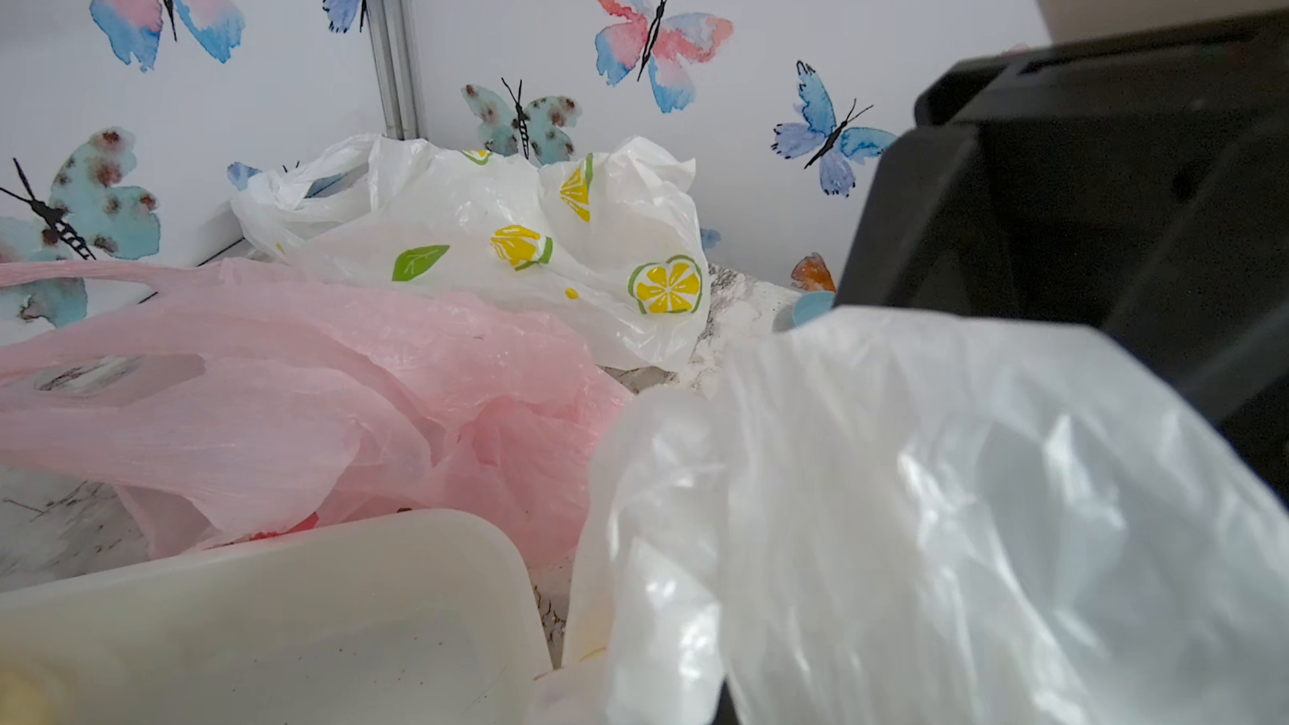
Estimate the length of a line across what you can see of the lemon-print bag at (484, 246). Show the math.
Real size ≈ 37.8 cm
Edges: (247, 236), (703, 256)
Size in the image = sqrt((703 - 247)^2 + (256 - 236)^2) = 456 px
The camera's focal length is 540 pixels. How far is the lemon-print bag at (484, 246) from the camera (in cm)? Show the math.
Distance = focal length * real size / size in the image = 540 * 37.8 / 456 = 44.8 cm
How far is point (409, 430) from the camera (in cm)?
27.2
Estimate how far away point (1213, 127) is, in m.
0.072
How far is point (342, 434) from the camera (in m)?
0.247
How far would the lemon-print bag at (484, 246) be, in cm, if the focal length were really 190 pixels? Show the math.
Distance = focal length * real size / size in the image = 190 * 37.8 / 456 = 15.7 cm
